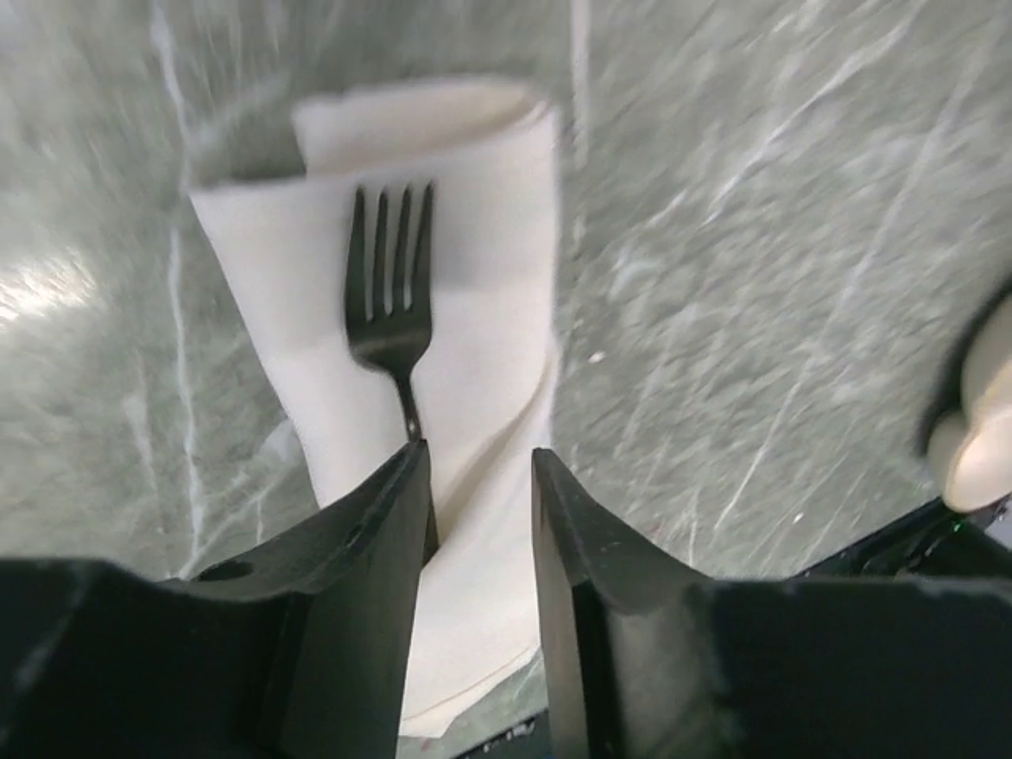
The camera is 17.3 cm above the table.
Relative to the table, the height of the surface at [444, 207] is 2.3 cm.
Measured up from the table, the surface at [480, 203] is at 2.3 cm.
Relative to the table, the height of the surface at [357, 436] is 1.6 cm.
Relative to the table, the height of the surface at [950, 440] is 2.4 cm.
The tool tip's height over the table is 6.8 cm.
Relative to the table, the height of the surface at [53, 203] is 0.0 cm.
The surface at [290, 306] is 1.5 cm above the table.
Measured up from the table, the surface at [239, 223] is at 1.6 cm.
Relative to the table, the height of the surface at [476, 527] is 2.6 cm.
